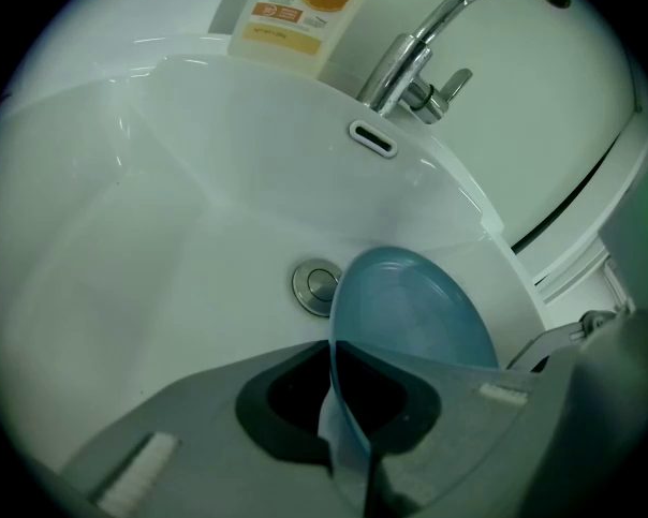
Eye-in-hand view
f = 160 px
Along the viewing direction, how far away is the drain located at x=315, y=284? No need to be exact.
That's 15 centimetres.
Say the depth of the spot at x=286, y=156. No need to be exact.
13 centimetres from the camera.
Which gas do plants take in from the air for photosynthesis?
Carbon dioxide
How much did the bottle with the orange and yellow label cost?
The photo doesn't show a price, so I can't tell what it cost.
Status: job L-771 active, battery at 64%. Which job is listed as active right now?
The active job is L-771.
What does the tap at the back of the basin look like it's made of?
It looks like shiny chrome-plated metal.
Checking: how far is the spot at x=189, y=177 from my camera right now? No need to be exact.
Approximately 12 centimetres.
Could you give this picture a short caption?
Gripper holding a blue dish over a sink
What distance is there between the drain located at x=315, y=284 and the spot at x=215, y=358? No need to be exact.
I get 10 centimetres.
